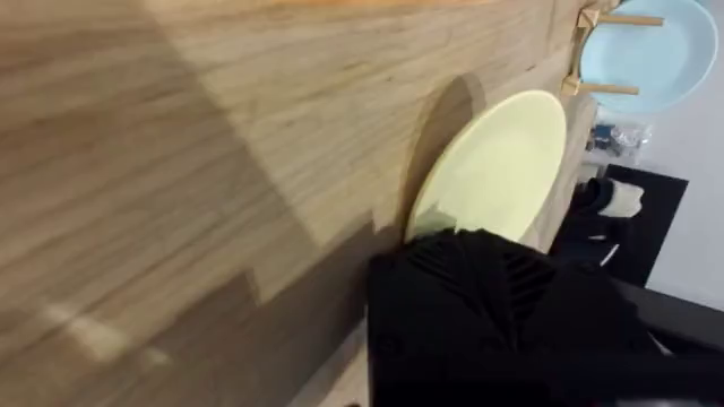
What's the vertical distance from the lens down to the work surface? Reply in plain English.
The camera is at 0.071 m.

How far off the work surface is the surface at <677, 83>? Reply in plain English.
It's 0.101 m up.

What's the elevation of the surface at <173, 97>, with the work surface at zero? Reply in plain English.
It's 0.000 m up.

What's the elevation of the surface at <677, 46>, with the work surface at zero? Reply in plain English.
It's 0.090 m up.

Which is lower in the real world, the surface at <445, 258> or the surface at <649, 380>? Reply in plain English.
The surface at <445, 258> is lower.

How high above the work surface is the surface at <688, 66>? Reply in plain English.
It's 0.105 m up.

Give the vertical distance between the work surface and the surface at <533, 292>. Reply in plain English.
It's 0.061 m up.

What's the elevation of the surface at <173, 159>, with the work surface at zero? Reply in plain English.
Its height is 0.000 m.

